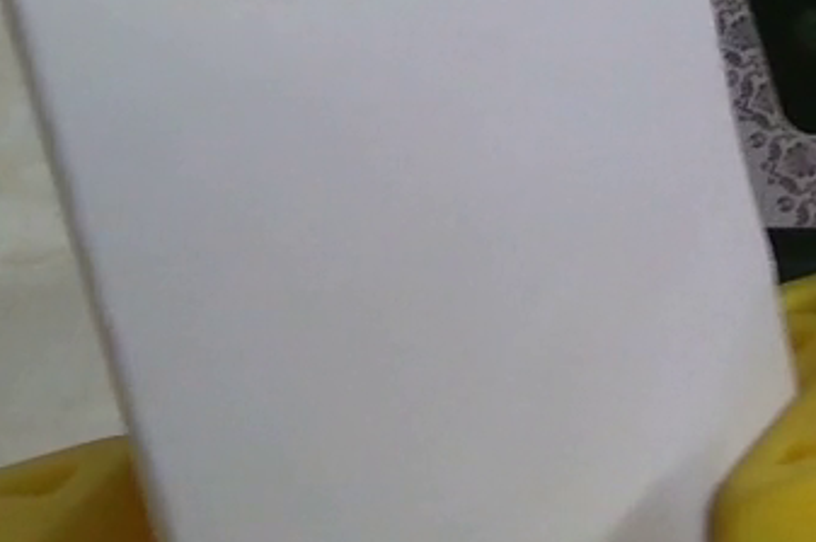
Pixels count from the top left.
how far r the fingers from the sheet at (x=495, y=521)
About 0.9 centimeters straight-line.
